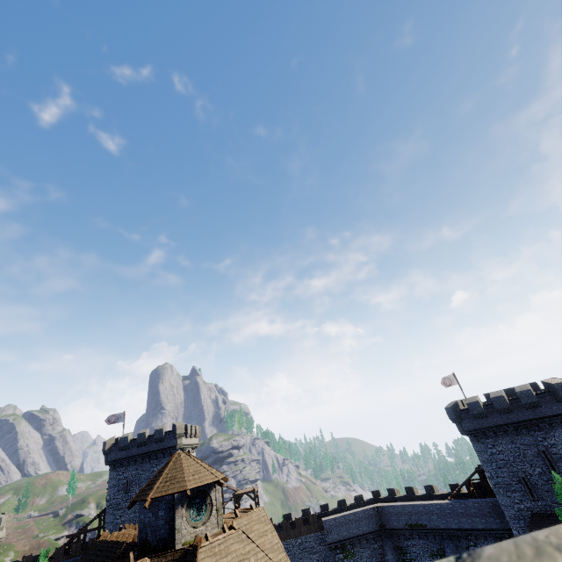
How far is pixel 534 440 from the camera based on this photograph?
95.0 ft

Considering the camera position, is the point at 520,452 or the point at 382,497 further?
the point at 382,497

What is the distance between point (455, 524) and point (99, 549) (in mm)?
38557

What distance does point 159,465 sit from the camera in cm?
4069

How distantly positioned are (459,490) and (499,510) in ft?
21.4

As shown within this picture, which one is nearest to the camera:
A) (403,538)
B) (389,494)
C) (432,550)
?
(432,550)

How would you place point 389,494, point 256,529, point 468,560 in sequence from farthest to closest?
point 389,494 > point 256,529 > point 468,560

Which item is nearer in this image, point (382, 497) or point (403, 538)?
point (403, 538)

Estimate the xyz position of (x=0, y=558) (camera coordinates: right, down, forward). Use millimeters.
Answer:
(-65834, 65216, 65938)

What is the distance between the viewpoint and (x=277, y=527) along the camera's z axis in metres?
42.7

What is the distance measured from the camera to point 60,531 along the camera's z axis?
7888 centimetres

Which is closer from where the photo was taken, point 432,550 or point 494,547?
point 494,547

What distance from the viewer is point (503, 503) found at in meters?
29.5

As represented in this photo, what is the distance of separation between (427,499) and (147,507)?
4050 cm

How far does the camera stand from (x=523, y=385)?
3034 centimetres

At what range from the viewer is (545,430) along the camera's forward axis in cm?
2855

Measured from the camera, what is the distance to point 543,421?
28516 mm

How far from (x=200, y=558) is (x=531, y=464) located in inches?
1301

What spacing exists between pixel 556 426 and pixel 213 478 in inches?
1313

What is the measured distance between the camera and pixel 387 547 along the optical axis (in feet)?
125

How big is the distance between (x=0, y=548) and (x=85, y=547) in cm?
6027

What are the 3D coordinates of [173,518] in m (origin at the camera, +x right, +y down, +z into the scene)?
(-6.67, 14.73, 17.42)

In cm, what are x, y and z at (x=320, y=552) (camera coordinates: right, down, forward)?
(537, 3736, 3862)
